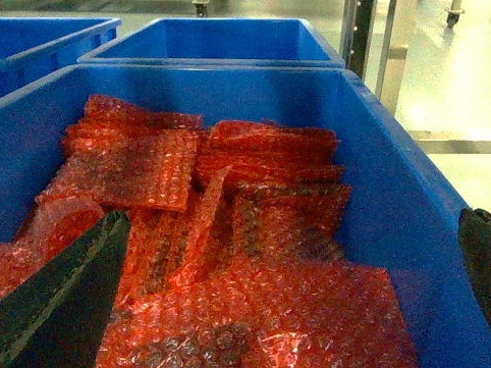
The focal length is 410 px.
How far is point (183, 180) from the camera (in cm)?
37.4
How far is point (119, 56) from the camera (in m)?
0.637
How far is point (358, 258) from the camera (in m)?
0.350
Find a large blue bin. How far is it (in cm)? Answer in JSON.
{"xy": [282, 49], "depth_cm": 94.4}
